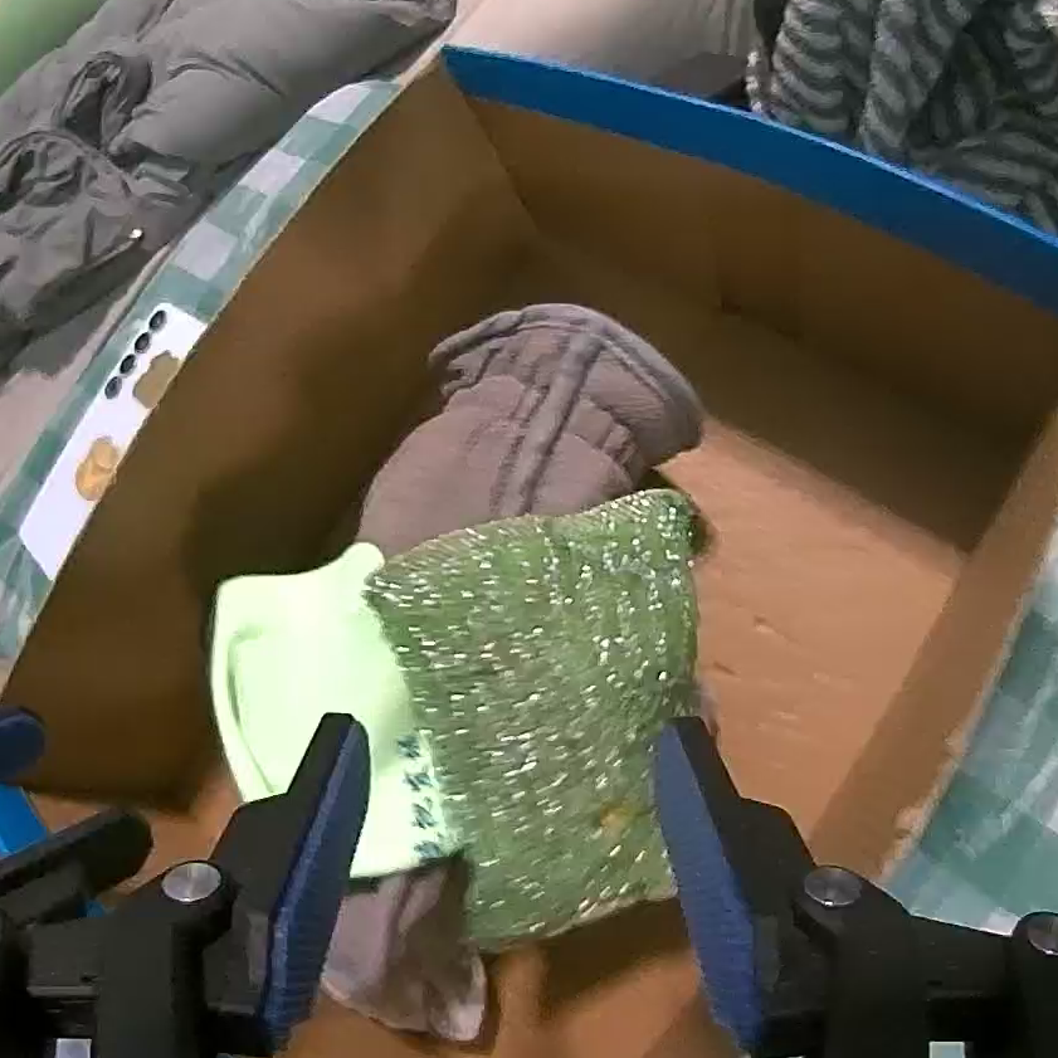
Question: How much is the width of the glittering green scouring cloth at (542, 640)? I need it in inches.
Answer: About 2.7 inches

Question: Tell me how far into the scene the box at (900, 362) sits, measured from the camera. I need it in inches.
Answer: About 9.0 inches

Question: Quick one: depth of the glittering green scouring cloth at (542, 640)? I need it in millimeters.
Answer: About 187 millimeters

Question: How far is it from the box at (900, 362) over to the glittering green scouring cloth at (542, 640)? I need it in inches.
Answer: About 6.1 inches

